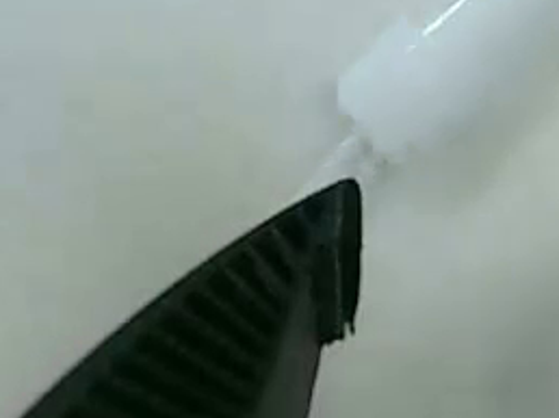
Estimate, in the real 3D scene, the distance from point [180, 221] to point [419, 189]. I need it in cm. Number only.
Answer: 5
Next: point [451, 120] or point [167, 118], which is closer to the camera?
Answer: point [451, 120]
Say which is more distant from the camera: point [419, 189] or point [50, 360].
Answer: point [50, 360]
what depth is point [180, 221] at
I need it in cm. Number only.
Answer: 22
What's the length of the vector from point [451, 120] to point [440, 211]? I need it in cm. Number only.
Answer: 2
how far away is point [107, 44] from the camera in this shot
I need it in cm. Number only.
Answer: 22
